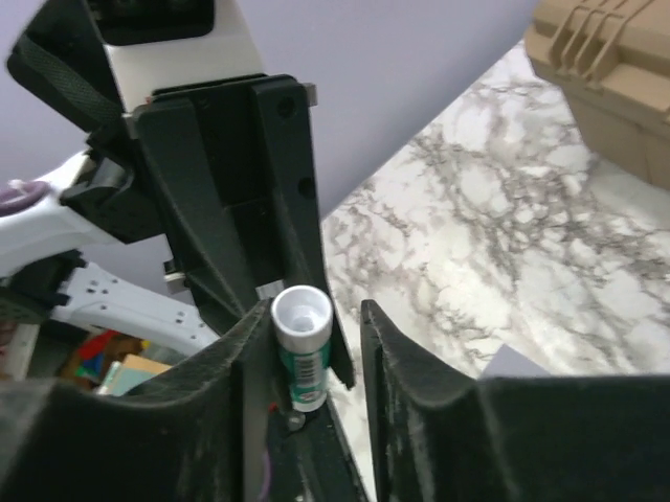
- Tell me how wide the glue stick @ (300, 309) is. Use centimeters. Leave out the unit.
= 1.6
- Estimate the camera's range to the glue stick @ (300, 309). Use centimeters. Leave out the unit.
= 13.4
